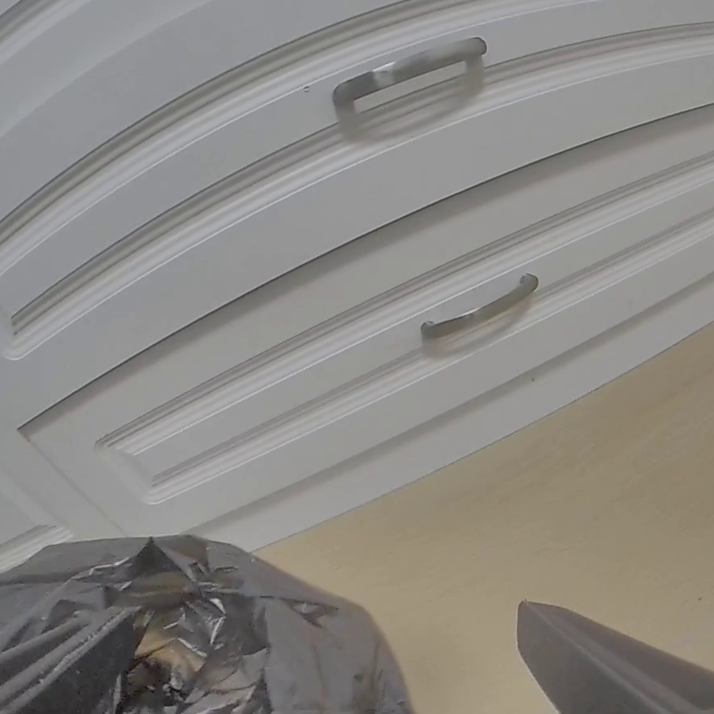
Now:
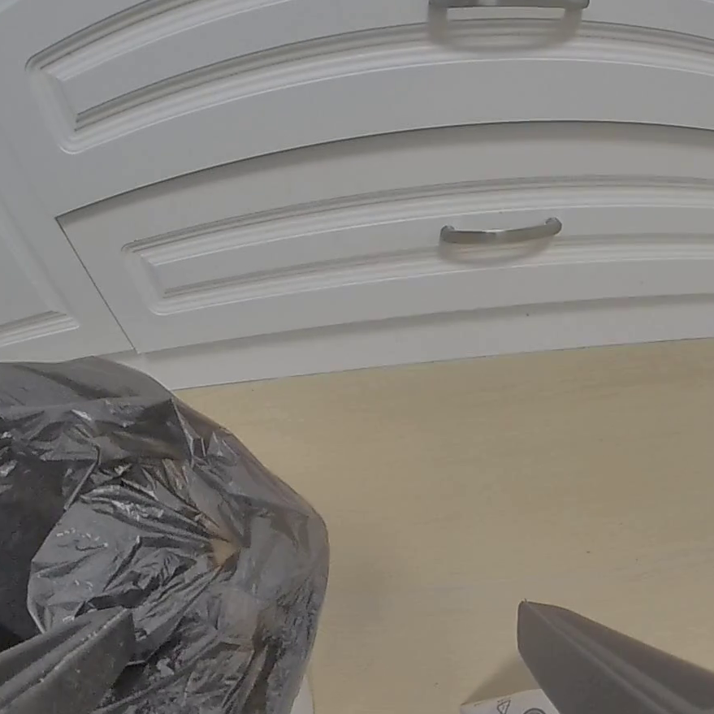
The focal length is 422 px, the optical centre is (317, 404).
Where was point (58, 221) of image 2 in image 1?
[21, 432]
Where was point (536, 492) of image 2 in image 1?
[617, 560]
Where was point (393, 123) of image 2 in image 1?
[338, 236]
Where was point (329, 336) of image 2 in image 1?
[339, 474]
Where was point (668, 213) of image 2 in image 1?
[628, 224]
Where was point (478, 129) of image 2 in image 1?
[424, 214]
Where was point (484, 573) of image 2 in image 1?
hidden
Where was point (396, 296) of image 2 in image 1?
[396, 411]
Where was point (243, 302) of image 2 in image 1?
[238, 467]
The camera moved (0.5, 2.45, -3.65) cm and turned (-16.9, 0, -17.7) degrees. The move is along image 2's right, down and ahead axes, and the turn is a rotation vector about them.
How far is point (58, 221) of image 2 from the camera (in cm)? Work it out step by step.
Same point in image 1: (21, 432)
Lens distortion: too large to triangulate
Depth ≈ 34.3 cm
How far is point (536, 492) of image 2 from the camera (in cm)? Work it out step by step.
Same point in image 1: (617, 560)
Lens distortion: too large to triangulate
Depth ≈ 35.5 cm
